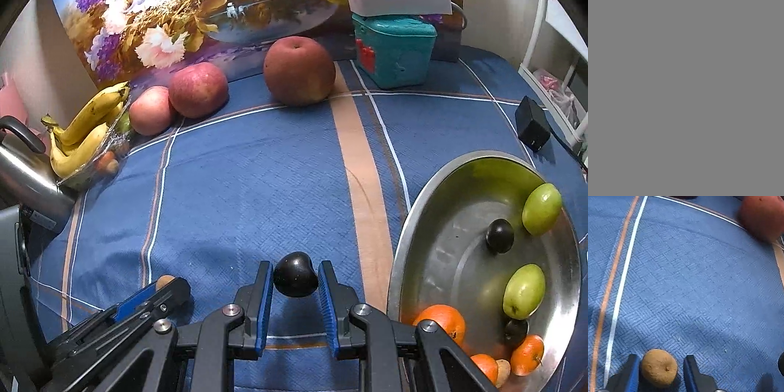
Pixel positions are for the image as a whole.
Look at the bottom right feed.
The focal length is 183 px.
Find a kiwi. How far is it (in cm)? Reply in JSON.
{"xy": [658, 372], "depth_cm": 11.2}
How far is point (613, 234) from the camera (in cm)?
15.7
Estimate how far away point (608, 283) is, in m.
0.141
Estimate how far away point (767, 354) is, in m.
0.158
